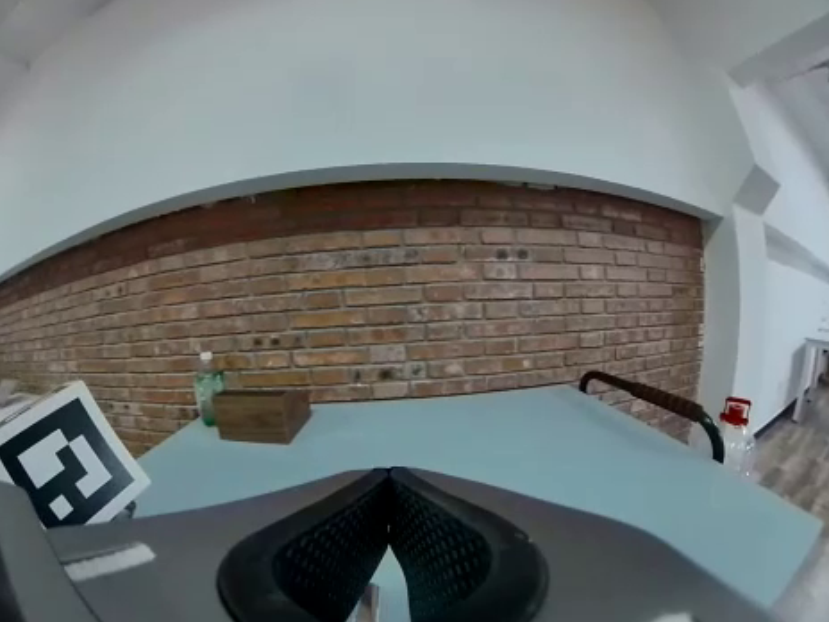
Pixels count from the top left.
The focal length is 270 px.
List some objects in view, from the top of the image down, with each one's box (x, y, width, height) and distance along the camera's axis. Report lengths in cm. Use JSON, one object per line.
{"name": "green plastic bottle", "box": [195, 352, 30, 75], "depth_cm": 62.6}
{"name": "brown wooden box", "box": [214, 390, 97, 55], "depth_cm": 55.1}

